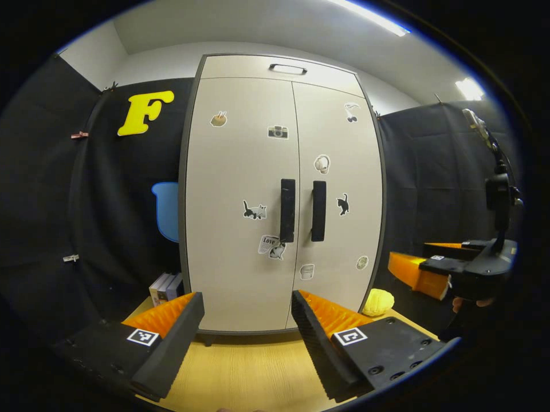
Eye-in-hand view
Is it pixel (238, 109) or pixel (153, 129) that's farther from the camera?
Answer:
pixel (153, 129)
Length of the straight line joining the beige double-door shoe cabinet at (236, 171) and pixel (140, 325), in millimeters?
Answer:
361
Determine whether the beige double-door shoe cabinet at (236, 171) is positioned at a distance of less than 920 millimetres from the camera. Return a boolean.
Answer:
True
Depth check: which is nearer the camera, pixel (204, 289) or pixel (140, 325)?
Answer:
pixel (140, 325)
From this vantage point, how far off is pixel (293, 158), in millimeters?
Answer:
409
